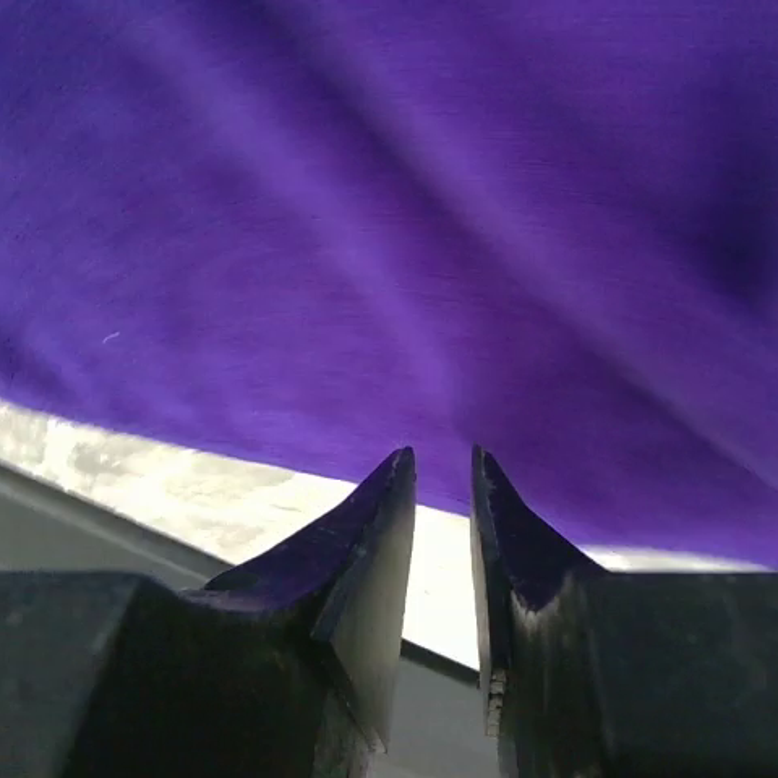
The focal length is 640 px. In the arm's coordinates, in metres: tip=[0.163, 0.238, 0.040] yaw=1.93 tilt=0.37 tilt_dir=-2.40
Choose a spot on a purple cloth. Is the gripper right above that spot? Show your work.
Purple cloth: at (315, 235)
Where the gripper would land: (458, 404)
Gap right in the image: about -0.034 m
Gap up in the image: about 0.046 m
Image right, in the arm's axes = (cos(yaw), sin(yaw)) = (cos(1.93), sin(1.93)) = (-0.352, 0.936)
Image up, in the arm's axes = (-sin(yaw), cos(yaw)) = (-0.936, -0.352)
Move = gap right * image right + gap up * image up = -0.034 * (-0.352, 0.936) + 0.046 * (-0.936, -0.352) = (-0.031, -0.048) m
Target = tip + move = (0.163, 0.238) + (-0.031, -0.048) = (0.132, 0.190) m
Length of the move = sqrt((-0.031)^2 + (-0.048)^2) = 0.057 m
Lined up (within 0.02 m)? 0.057 >= 0.02, so no
